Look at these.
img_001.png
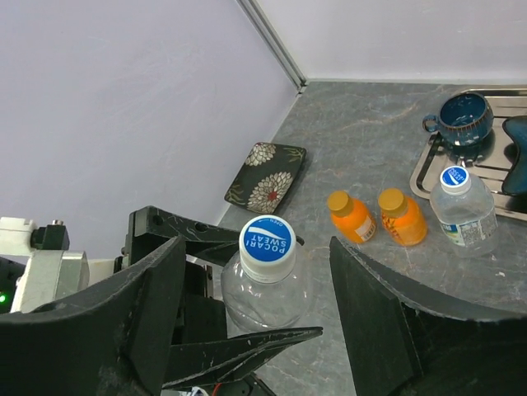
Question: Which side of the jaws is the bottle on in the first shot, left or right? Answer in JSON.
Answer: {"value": "right"}

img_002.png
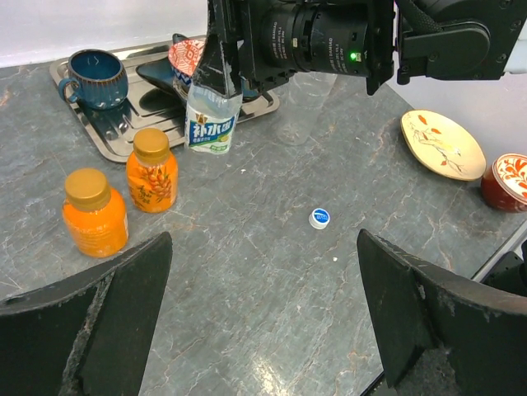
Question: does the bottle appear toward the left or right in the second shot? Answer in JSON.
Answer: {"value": "left"}

